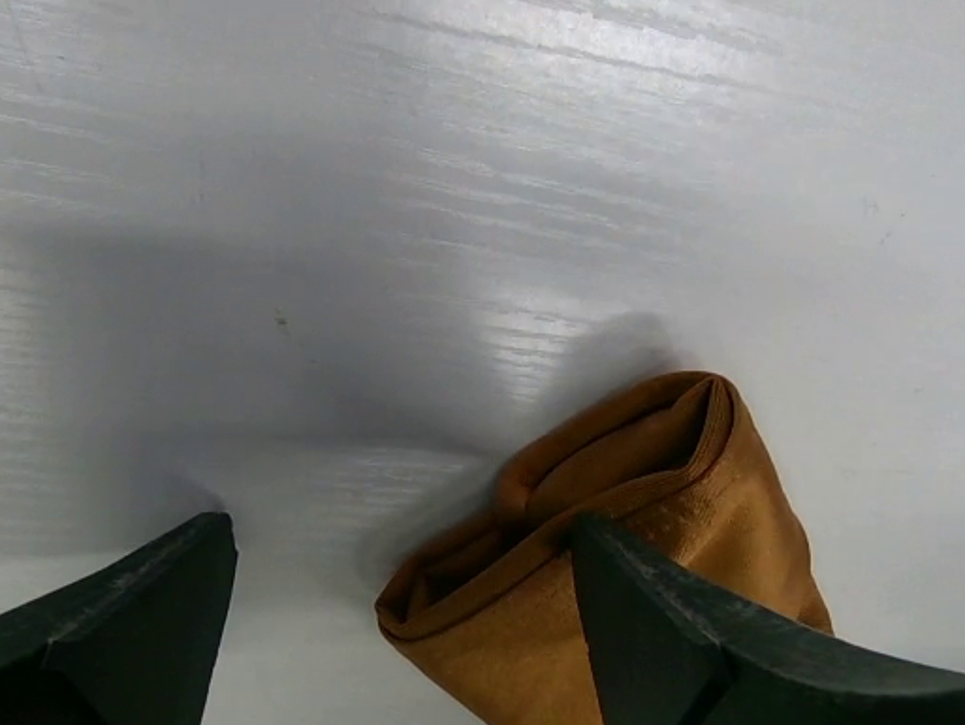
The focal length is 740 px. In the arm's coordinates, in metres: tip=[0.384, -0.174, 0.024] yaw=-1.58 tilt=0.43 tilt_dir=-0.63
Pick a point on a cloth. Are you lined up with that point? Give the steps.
Cloth: at (664, 458)
Where the gripper would land: (391, 500)
Gap right in the picture ≈ 0.055 m
Gap up in the picture ≈ 0.010 m
Picture right, in the arm's axes = (cos(yaw), sin(yaw)) = (cos(-1.58), sin(-1.58)) = (-0.009, -1.000)
Picture up, in the arm's axes = (-sin(yaw), cos(yaw)) = (1.000, -0.009)
Move = gap right · picture right + gap up · picture up = 0.055 · (-0.009, -1.000) + 0.010 · (1.000, -0.009) = (0.010, -0.055) m
Goal = tip + move = (0.384, -0.174) + (0.010, -0.055) = (0.394, -0.229) m
Distance to move = √(0.010² + (-0.055)²) = 0.056 m
Lined up (within 0.02 m)? 0.056 ≥ 0.02, so no
